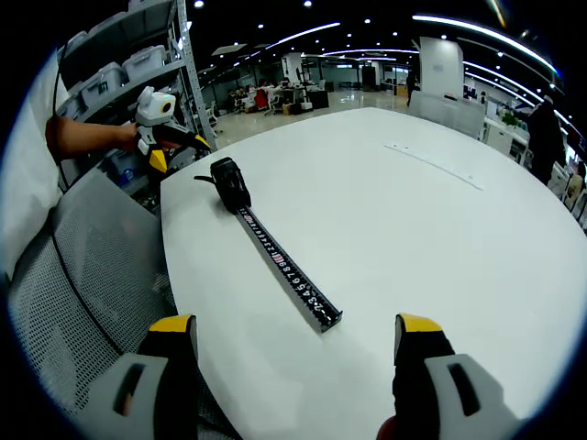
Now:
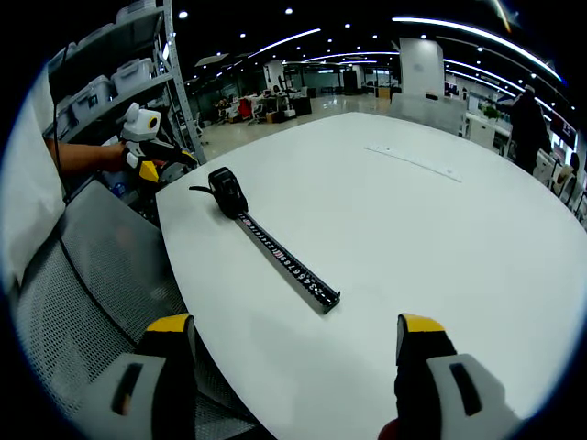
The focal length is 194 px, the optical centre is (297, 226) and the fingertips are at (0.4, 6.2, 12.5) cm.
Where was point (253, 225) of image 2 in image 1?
[254, 222]
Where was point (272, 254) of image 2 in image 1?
[271, 258]
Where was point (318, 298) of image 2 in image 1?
[317, 315]
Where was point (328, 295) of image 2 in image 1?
[329, 312]
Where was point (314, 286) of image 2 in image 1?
[313, 300]
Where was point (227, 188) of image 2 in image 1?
[228, 180]
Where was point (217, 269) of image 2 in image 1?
[212, 268]
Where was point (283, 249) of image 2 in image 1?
[284, 253]
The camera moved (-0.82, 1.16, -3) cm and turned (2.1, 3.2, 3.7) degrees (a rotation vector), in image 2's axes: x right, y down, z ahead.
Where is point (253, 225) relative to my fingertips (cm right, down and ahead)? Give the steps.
Same point in image 1: (254, 222)
Lens distortion: small
Corrected for the turn = (254, 222) rotated by (-2.1, -3.2, -3.7) degrees = (243, 232)
Disparity in x = 243 - 253 = -10 px
Pixels from centre = 243 - 297 = -54 px
Depth = (focal length * move right - pixels from centre * move ahead) / disparity = (194 * (-0.82) - (-54) * (-3)) / (-10) = (-159.08 - 162) / (-10) = -321.08 / (-10) = 32.1 cm
Right of the camera = (x - centre x) * depth / focal length = (253 - 297) * 32.1 / 194 = -7.3 cm
Down from the camera = (y - centre y) * depth / focal length = (225 - 226) * 32.1 / 194 = -0.2 cm
Offset = (right, down, depth) - fingertips = (-7.3, -0.2, 32.1) - (0.4, 6.2, 12.5) = (-7.7, -6.4, 19.6) cm
Is that point where the fingertips would close? no
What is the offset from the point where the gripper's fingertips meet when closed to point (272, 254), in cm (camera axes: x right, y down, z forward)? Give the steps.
Same point in image 1: (271, 258)
Lens distortion: small
Corrected for the turn = (271, 258) rotated by (-2.1, -3.2, -3.7) degrees = (262, 268)
Disparity in y = 268 - 254 = 14 px
Pixels from centre = 268 - 226 = 42 px
Depth = (focal length * move down - pixels from centre * move ahead) / disparity = (194 * 1.16 - 42 * (-3)) / 14 = (225.04 - (-126)) / 14 = 351.04 / 14 = 25.1 cm
Right of the camera = (x - centre x) * depth / focal length = (272 - 297) * 25.1 / 194 = -3.2 cm
Down from the camera = (y - centre y) * depth / focal length = (254 - 226) * 25.1 / 194 = 3.6 cm
Offset = (right, down, depth) - fingertips = (-3.2, 3.6, 25.1) - (0.4, 6.2, 12.5) = (-3.6, -2.6, 12.6) cm
Is that point where the fingertips would close? no
